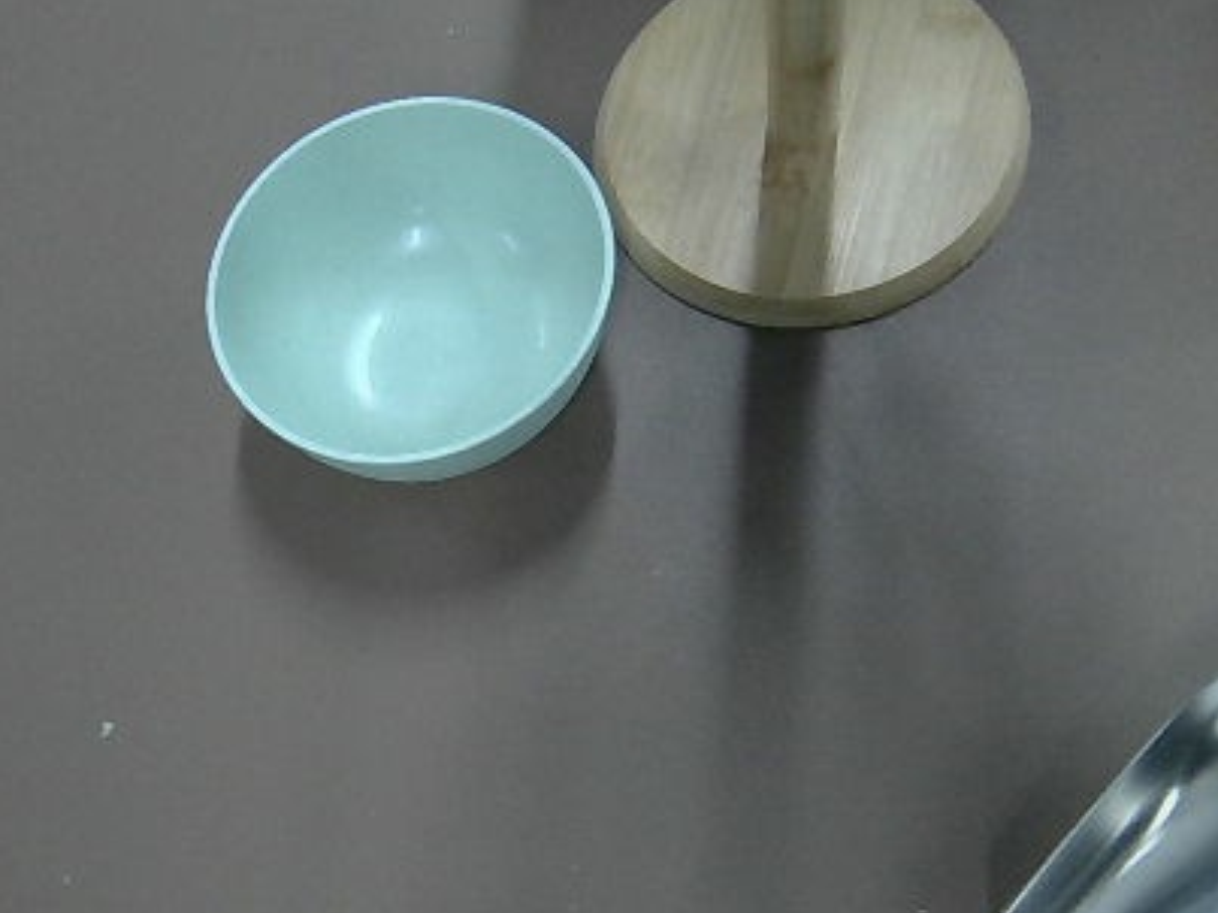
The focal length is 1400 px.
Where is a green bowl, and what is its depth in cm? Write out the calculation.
Location: (412, 276)
Opposite edges: (210, 288), (609, 288)
Size in pixels = 609 - 210 = 399 px
Physical size ≈ 13.2 cm
Distance = focal length · physical size / size in pixels = 1400 · 13.2 / 399 = 46.3 cm
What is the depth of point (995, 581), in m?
0.447
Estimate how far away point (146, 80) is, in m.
0.564
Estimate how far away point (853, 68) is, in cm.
49.6
